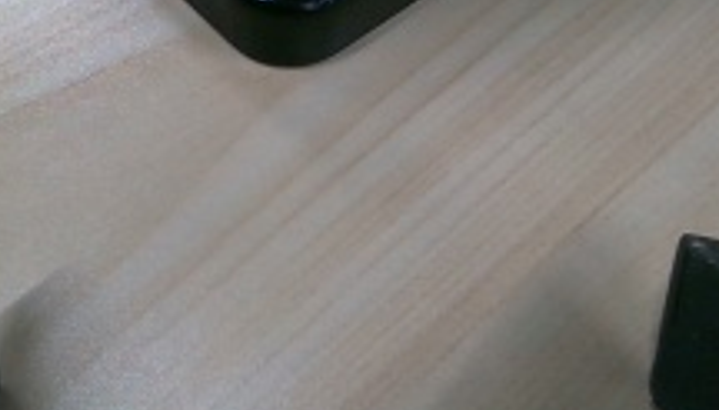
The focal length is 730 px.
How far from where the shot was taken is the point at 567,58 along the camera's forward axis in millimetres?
132

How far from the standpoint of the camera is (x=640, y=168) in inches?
4.84

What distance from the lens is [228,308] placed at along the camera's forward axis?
10.2cm

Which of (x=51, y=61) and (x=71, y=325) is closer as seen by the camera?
(x=71, y=325)

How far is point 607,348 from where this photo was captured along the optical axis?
10.8 centimetres

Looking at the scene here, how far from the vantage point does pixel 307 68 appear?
0.12 meters

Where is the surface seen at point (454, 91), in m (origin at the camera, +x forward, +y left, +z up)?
(0.125, -0.015, 0.019)

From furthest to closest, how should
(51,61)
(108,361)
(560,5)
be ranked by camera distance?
(560,5) → (51,61) → (108,361)

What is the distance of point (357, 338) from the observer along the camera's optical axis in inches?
4.05

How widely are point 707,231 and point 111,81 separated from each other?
0.10 m

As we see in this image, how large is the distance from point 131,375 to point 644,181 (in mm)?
85

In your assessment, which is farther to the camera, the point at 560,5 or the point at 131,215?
the point at 560,5

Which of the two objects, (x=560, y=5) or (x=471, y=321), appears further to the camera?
(x=560, y=5)

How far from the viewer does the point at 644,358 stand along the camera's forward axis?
0.353 feet

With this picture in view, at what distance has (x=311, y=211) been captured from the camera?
4.38 inches

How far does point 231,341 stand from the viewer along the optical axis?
100 mm

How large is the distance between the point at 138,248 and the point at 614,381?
0.07 meters

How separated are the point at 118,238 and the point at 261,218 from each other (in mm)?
22

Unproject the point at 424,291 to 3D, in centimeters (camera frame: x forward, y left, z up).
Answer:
(10.8, -0.9, -1.3)

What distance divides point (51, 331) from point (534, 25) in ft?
0.32

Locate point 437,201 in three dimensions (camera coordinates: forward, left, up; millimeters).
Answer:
(115, -12, 0)

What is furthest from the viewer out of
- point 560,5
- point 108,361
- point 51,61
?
point 560,5
